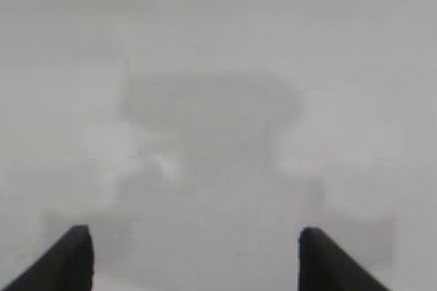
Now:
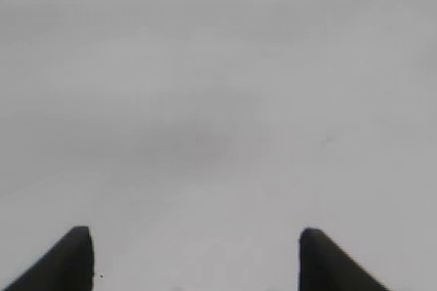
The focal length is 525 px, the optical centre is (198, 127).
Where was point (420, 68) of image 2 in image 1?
out of view
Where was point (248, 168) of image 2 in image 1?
out of view
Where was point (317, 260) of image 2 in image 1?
on the gripper
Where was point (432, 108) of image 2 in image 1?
out of view
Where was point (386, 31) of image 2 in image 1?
out of view
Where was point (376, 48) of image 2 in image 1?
out of view
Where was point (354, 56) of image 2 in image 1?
out of view
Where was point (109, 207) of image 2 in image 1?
out of view
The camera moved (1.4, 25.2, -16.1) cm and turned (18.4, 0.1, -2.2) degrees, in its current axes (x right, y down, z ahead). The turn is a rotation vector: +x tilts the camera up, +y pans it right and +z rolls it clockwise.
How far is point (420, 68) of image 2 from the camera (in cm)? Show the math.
In image 1: out of view, so can't triangulate
Depth by eye ≈ 35.7 cm
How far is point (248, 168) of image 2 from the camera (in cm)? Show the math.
In image 1: out of view, so can't triangulate
Depth by eye ≈ 33.1 cm
